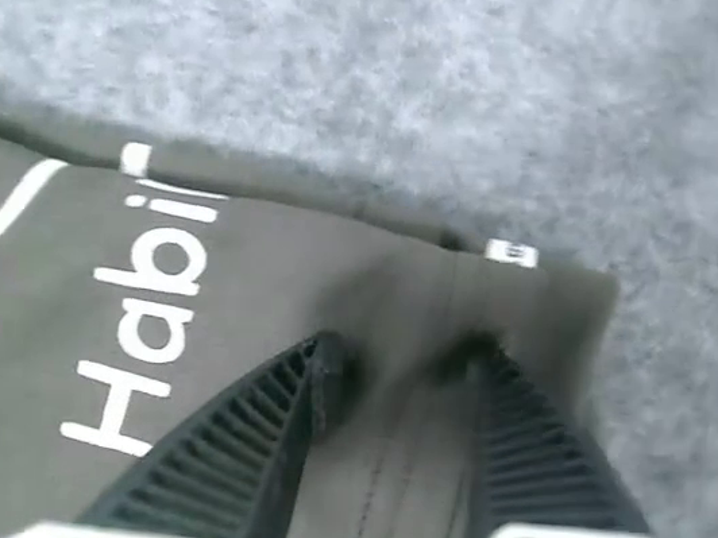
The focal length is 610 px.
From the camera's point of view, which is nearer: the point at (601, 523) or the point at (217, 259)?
The point at (601, 523) is nearer.
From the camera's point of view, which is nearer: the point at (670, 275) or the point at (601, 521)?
The point at (601, 521) is nearer.
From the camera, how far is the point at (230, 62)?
Depth: 138 mm.
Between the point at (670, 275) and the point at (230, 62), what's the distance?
Straight line: 113 mm.
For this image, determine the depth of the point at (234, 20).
Close to 137 mm.
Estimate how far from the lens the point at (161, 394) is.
About 136 mm from the camera.
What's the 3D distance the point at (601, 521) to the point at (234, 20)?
Approximately 121 mm.
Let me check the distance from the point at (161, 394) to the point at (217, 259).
That's roughly 32 mm.
